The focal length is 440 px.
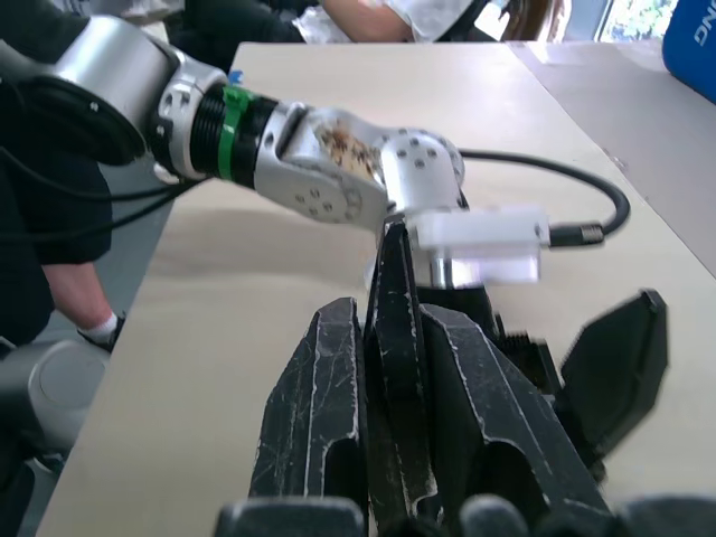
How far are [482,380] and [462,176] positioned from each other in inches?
8.25

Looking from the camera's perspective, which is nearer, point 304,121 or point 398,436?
point 398,436

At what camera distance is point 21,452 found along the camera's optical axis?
0.383 m

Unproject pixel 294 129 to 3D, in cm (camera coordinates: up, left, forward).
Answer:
(8.3, 4.0, 26.4)

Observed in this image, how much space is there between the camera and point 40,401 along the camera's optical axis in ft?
1.280

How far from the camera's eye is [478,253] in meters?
0.164

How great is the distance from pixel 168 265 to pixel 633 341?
282 millimetres

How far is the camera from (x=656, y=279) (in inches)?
12.26

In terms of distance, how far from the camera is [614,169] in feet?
1.379

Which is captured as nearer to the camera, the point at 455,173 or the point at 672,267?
the point at 455,173

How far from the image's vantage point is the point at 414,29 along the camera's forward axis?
41.63 inches

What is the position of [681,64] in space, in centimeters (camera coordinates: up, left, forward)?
(26.9, -42.6, 57.1)

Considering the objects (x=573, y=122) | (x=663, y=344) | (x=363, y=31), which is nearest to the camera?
(x=663, y=344)

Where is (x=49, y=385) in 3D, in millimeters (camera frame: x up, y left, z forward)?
(-110, 289, 399)

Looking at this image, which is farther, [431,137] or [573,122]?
[573,122]

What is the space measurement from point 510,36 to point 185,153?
3.932 feet

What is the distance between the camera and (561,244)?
0.163m

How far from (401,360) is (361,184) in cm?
18.5

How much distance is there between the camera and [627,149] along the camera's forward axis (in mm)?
449

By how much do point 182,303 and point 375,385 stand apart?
23.7 cm

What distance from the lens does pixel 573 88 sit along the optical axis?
568mm

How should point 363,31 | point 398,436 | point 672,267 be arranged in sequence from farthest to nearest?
point 363,31 → point 672,267 → point 398,436

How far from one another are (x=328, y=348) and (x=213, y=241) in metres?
0.278
